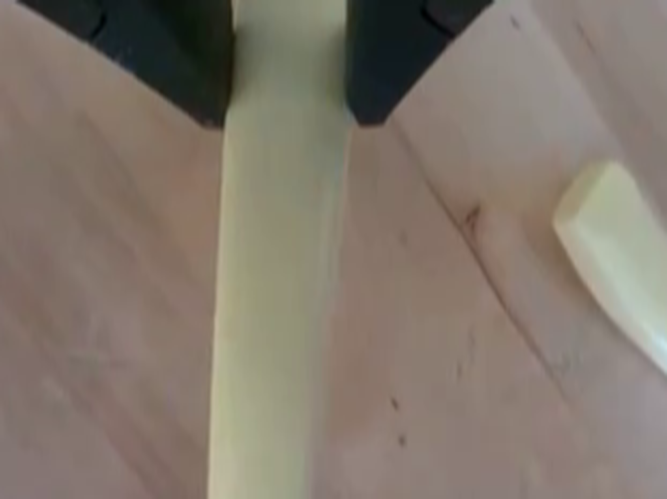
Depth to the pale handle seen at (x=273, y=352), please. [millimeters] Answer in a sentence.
It's roughly 106 mm from the lens.

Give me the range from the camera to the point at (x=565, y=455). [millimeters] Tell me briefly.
Maybe 137 mm.

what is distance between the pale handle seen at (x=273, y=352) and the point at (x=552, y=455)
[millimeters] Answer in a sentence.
That's roughly 64 mm.

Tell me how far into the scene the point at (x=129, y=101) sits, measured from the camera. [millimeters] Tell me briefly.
Approximately 116 mm.

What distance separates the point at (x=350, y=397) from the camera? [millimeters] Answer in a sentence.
That's 124 mm.

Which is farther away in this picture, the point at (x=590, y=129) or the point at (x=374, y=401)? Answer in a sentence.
The more distant is the point at (x=590, y=129).

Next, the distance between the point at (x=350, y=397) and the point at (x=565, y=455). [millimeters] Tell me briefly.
Somewhere around 46 mm.

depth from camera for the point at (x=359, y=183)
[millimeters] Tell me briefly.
Approximately 128 mm.

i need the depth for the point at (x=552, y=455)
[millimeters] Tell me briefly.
About 136 mm.

